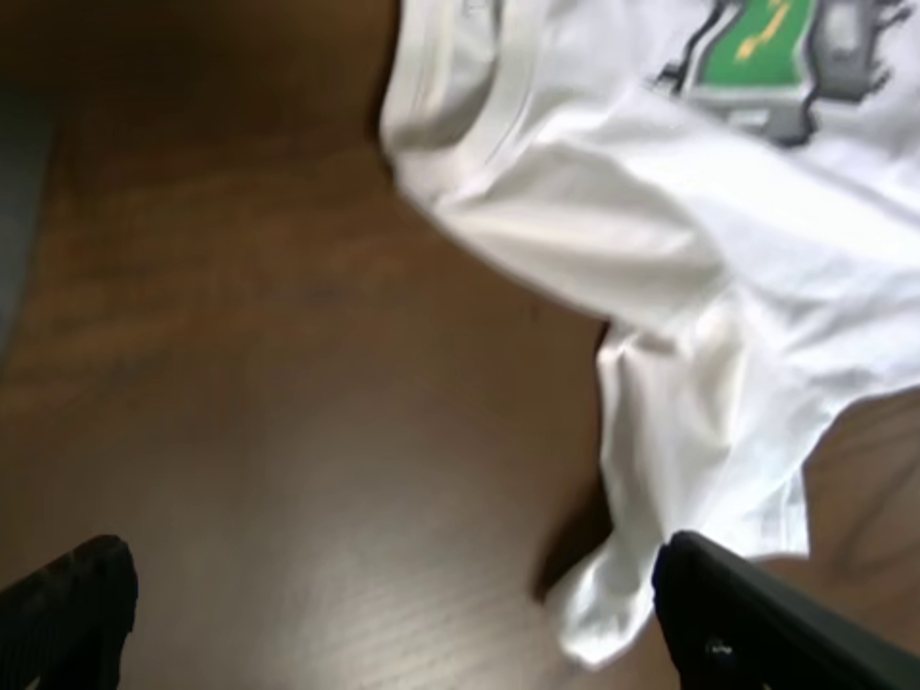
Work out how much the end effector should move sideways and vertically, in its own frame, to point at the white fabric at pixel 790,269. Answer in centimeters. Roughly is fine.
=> right: 20 centimeters / down: 3 centimeters
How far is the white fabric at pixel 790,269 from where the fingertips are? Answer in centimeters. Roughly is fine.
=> ~30 centimeters
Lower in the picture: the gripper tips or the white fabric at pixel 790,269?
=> the gripper tips
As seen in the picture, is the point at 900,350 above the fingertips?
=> yes
